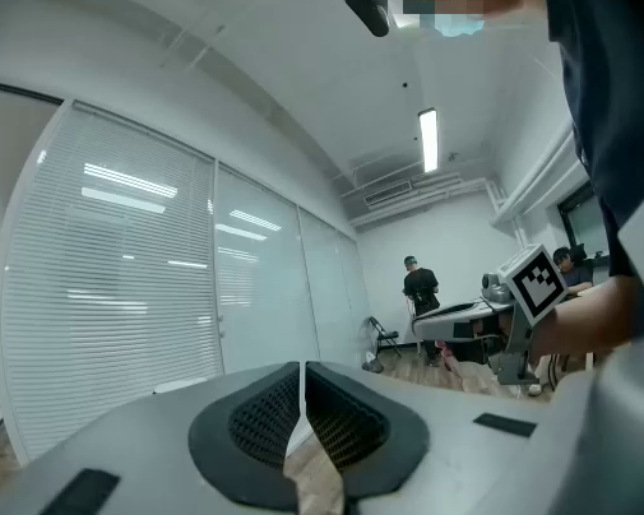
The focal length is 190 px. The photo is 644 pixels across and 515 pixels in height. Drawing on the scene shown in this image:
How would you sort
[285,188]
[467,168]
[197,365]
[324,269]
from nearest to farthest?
[197,365], [285,188], [324,269], [467,168]

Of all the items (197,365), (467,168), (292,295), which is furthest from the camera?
(467,168)

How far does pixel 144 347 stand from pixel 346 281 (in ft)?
8.807

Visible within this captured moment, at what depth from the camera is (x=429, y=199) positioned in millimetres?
3415

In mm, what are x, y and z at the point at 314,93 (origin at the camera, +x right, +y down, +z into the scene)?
(-45, -1898, 1863)

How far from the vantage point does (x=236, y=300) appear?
120.0 cm

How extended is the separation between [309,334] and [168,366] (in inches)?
51.07

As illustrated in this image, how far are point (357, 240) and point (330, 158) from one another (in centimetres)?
187.7

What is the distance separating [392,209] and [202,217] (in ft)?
11.007

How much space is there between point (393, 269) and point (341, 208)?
5.309 feet

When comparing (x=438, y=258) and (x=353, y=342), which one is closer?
(x=353, y=342)

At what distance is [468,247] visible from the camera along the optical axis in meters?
3.276

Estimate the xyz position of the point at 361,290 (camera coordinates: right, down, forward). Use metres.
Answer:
(0.757, 0.615, 3.614)

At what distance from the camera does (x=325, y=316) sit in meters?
2.172

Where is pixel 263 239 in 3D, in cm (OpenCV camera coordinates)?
(-50.7, -16.5, 161.5)

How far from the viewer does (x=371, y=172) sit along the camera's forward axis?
346.5cm

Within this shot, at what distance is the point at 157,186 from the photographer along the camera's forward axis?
0.890 meters

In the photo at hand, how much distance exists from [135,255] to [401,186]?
3.724 metres

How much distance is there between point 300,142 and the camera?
262.9 cm

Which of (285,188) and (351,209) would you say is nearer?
(285,188)

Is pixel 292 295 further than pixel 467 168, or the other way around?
pixel 467 168

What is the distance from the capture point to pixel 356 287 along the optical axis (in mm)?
3375

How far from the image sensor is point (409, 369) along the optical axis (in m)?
2.496
